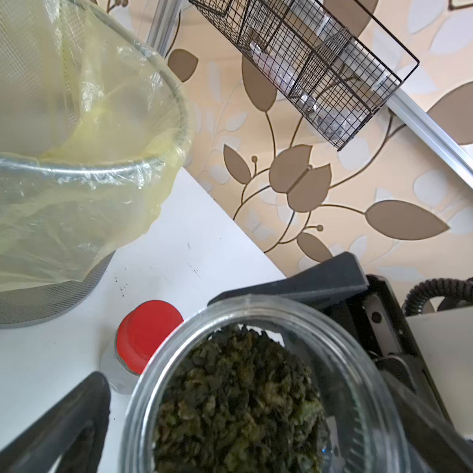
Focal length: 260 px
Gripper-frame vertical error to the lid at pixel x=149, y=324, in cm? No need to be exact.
For the arm to point straight at the lid at pixel x=149, y=324, its up/down shift in the gripper's frame is 12 cm down.
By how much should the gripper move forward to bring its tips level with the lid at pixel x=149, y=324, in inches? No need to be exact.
Something like 6 in.
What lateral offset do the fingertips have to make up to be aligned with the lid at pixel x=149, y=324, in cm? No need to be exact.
Roughly 10 cm left for the lid at pixel x=149, y=324.
